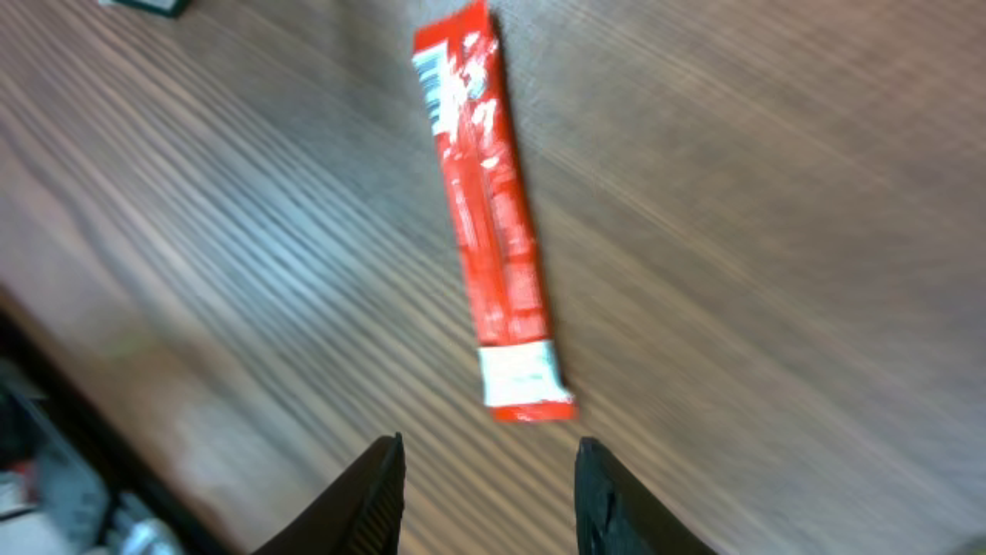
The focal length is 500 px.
### Tell me the sideways offset of the white printed label near column 521, row 383 relative to the end effector. (in inches) Digits only. Positive means left.
-0.5

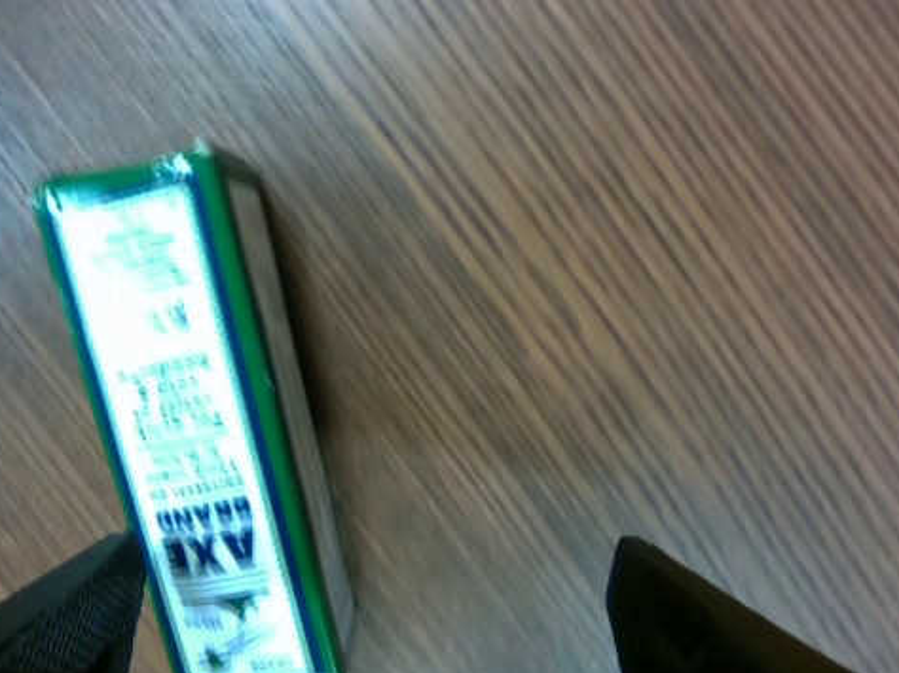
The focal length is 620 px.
### Tell me the sideways offset of the white printed label near column 135, row 253 relative to the end effector. (in inches) Digits only. Count left as positive.
1.4

